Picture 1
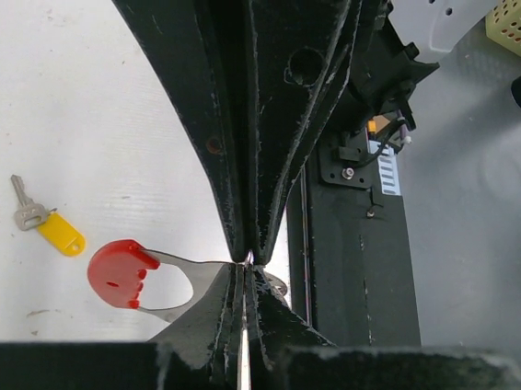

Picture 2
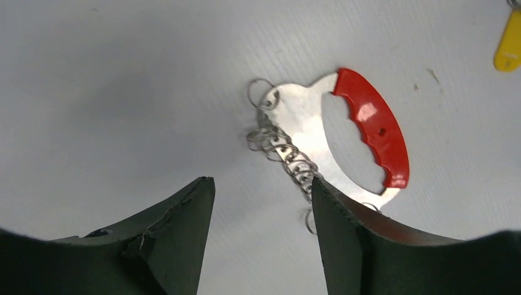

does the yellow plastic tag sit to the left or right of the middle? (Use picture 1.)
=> left
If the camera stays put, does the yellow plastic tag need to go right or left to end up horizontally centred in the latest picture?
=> left
